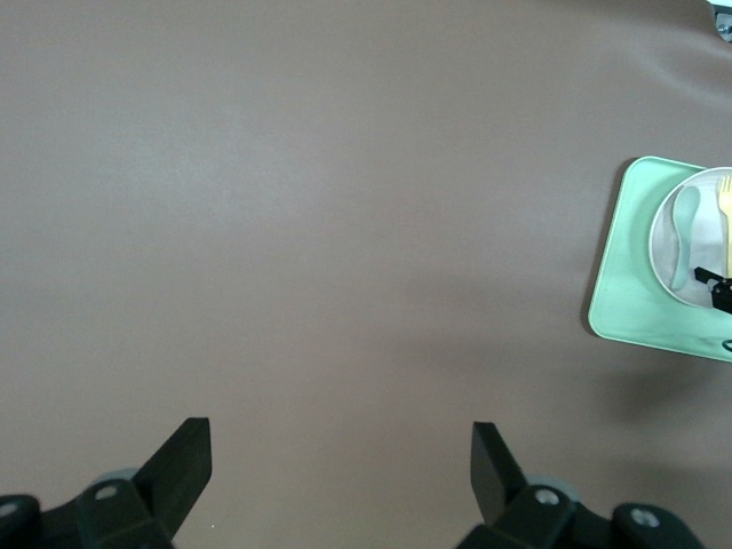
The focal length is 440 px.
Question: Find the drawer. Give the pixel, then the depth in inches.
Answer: This photo doesn't show any drawer.

